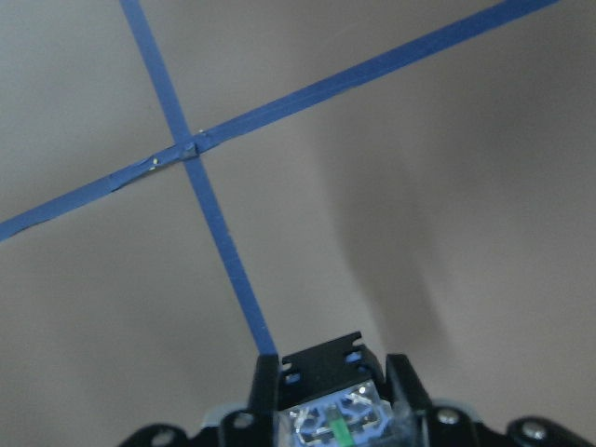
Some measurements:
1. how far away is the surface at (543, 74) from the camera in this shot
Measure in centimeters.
20.3 cm
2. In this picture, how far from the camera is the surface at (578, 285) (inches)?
8.4 in
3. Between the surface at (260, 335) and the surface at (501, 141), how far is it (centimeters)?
15.9 cm
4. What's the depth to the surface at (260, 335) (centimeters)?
23.7 cm
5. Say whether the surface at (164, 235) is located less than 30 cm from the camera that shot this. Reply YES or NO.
YES
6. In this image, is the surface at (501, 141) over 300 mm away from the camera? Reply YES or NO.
NO
